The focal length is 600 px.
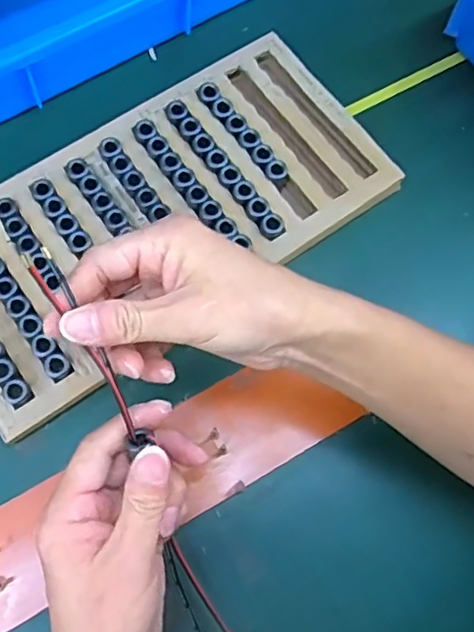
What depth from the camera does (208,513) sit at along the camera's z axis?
16.08 inches

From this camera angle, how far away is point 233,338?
11.99 inches

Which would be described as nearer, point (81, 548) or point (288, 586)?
point (81, 548)

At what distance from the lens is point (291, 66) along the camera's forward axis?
50.2 cm

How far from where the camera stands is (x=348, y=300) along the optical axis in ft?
1.045

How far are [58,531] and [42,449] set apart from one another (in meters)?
0.123

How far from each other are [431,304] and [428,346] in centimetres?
19.3

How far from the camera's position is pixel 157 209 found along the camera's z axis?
17.51 inches

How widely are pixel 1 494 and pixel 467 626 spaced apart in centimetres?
32.1

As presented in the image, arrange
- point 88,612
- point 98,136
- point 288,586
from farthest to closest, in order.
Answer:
point 98,136 → point 288,586 → point 88,612

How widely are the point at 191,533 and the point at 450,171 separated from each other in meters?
0.348

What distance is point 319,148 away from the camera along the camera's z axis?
481 mm

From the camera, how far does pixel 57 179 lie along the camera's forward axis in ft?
1.482

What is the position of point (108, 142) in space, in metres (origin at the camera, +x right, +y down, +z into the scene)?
(-0.100, -0.134, 0.456)

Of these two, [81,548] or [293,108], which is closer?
[81,548]

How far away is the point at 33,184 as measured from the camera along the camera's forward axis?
0.443m

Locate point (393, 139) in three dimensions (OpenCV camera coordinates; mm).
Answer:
(132, -150, 512)

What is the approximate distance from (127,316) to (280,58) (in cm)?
31.4

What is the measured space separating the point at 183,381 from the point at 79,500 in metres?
0.140

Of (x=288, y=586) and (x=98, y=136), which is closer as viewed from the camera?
(x=288, y=586)

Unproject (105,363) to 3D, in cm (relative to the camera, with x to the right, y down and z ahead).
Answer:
(-6.9, 2.4, 31.0)

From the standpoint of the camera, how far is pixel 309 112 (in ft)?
1.609

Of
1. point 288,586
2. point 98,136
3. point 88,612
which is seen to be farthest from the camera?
point 98,136
